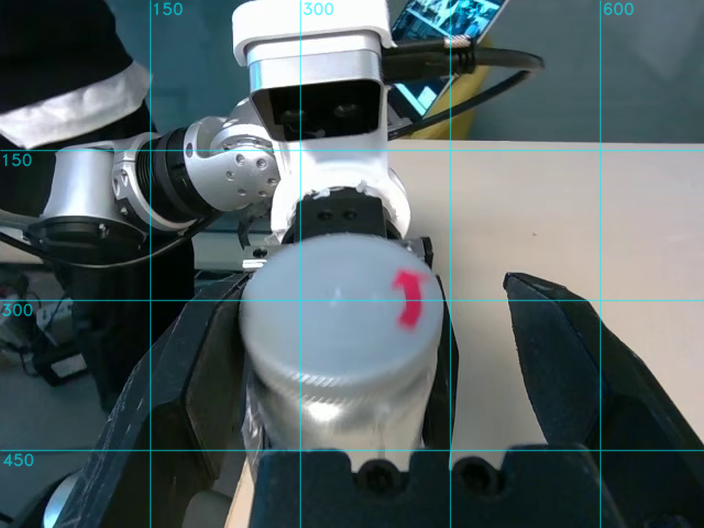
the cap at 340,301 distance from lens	10.1 cm.
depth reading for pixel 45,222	26.9 cm.
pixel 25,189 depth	26.2 cm.
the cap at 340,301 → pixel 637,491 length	6.6 cm.
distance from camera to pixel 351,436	9.9 cm.
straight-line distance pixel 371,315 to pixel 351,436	2.8 cm.
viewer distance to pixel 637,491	7.2 cm.
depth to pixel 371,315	9.8 cm.
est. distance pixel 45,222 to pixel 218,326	24.1 cm.
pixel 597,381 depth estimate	7.9 cm.
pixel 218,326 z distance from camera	9.5 cm.
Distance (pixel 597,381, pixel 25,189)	31.2 cm.
